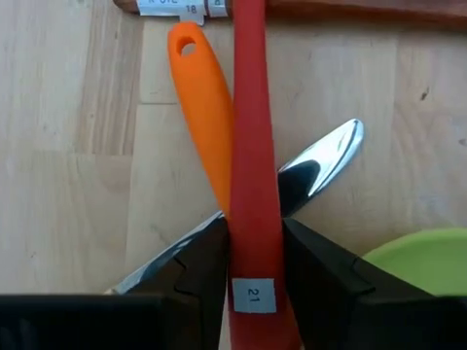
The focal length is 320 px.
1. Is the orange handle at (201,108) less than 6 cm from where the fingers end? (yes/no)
Yes
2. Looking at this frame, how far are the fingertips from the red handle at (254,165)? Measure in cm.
2.7
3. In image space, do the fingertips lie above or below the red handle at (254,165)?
Below
